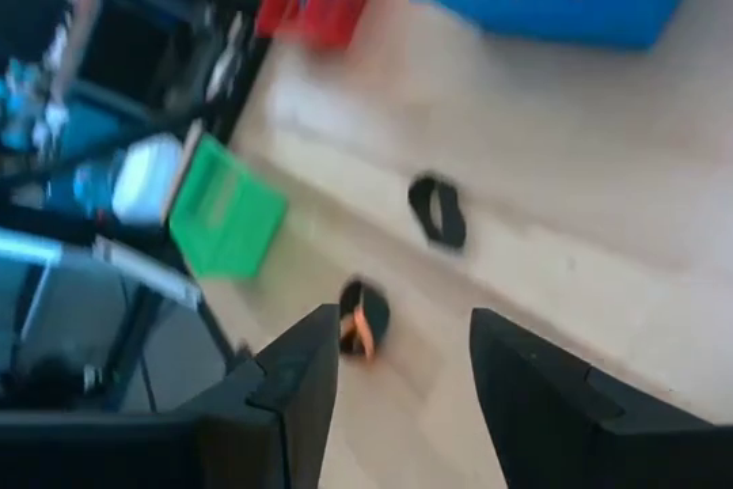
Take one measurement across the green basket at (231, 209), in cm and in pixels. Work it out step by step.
Physical span: about 11.3 cm
Edge pixels: (198, 276), (246, 168)
Apparent span = sqrt((246 - 198)^2 + (276 - 168)^2) = 118 px
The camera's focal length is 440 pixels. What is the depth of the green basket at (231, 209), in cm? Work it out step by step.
Distance from the camera = focal length * physical span / apparent span = 440 * 11.3 / 118 = 42.1 cm
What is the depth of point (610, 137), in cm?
21.8
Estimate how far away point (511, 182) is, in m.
0.255
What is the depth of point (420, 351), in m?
0.273
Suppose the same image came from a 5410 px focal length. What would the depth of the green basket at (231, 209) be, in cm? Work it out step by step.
Distance from the camera = focal length * physical span / apparent span = 5410 * 11.3 / 118 = 518.1 cm
